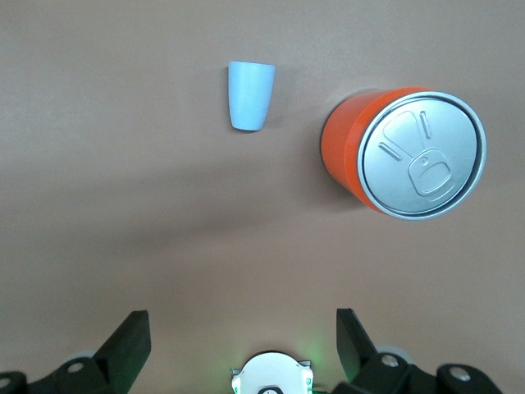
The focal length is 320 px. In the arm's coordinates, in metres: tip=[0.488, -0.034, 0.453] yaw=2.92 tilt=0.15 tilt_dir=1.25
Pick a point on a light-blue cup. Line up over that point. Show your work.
Light-blue cup: at (250, 80)
Going straight down, the gripper lands at: (259, 167)
Error right in the picture ≈ -0.012 m
Error up in the picture ≈ 0.151 m
Picture right, in the arm's axes = (cos(yaw), sin(yaw)) = (cos(2.92), sin(2.92)) = (-0.976, 0.220)
Picture up, in the arm's axes = (-sin(yaw), cos(yaw)) = (-0.220, -0.976)
Move = error right · picture right + error up · picture up = -0.012 · (-0.976, 0.220) + 0.151 · (-0.220, -0.976) = (-0.022, -0.150) m
Goal = tip + move = (0.488, -0.034) + (-0.022, -0.150) = (0.466, -0.184) m
Distance to move = √((-0.022)² + (-0.150)²) = 0.152 m
Lined up before the move (within 0.02 m)? 0.152 ≥ 0.02, so no
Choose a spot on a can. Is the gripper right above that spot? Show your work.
Can: at (405, 148)
Going straight down, the gripper lands at: (259, 167)
Error right in the picture ≈ 0.186 m
Error up in the picture ≈ 0.056 m
Picture right, in the arm's axes = (cos(yaw), sin(yaw)) = (cos(2.92), sin(2.92)) = (-0.976, 0.220)
Picture up, in the arm's axes = (-sin(yaw), cos(yaw)) = (-0.220, -0.976)
Move = error right · picture right + error up · picture up = 0.186 · (-0.976, 0.220) + 0.056 · (-0.220, -0.976) = (-0.194, -0.014) m
Goal = tip + move = (0.488, -0.034) + (-0.194, -0.014) = (0.294, -0.048) m
Distance to move = √((-0.194)² + (-0.014)²) = 0.195 m
Lined up (within 0.02 m)? 0.195 ≥ 0.02, so no
